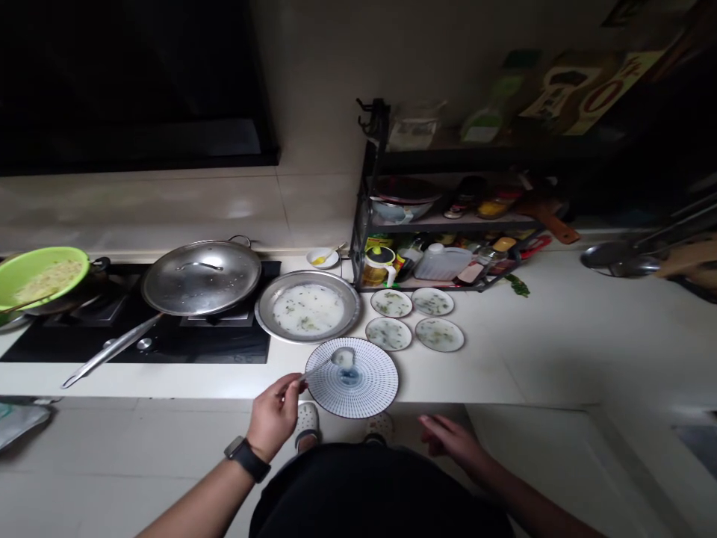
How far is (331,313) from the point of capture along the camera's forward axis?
27.12 inches

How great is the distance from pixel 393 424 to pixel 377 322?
3.264ft

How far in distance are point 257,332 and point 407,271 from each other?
1.697 feet

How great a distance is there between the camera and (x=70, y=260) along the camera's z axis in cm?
55.7

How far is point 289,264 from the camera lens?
80.2 centimetres

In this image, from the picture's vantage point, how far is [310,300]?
0.71 metres

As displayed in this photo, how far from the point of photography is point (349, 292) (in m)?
0.69

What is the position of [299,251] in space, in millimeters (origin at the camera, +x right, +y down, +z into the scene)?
(-219, -84, 816)

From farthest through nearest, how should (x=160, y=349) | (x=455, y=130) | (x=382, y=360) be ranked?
(x=160, y=349) → (x=382, y=360) → (x=455, y=130)

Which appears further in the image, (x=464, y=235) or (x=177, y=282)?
(x=464, y=235)

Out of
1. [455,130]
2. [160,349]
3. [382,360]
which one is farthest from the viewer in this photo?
[160,349]

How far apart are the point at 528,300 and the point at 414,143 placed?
715mm

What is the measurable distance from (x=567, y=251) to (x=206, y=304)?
4.108 ft

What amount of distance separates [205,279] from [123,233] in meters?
0.72

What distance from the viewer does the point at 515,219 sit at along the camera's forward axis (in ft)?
2.03

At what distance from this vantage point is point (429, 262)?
729 millimetres

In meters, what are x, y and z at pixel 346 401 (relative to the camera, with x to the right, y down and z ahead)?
(-0.028, 0.377, 0.500)

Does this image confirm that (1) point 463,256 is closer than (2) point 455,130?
No

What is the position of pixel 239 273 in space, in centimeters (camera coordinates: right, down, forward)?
(-32.6, 1.7, 58.1)

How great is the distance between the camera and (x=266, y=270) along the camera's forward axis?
0.80 metres

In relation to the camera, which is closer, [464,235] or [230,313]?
[230,313]

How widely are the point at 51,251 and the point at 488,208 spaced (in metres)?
1.25

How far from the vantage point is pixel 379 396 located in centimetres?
51.3
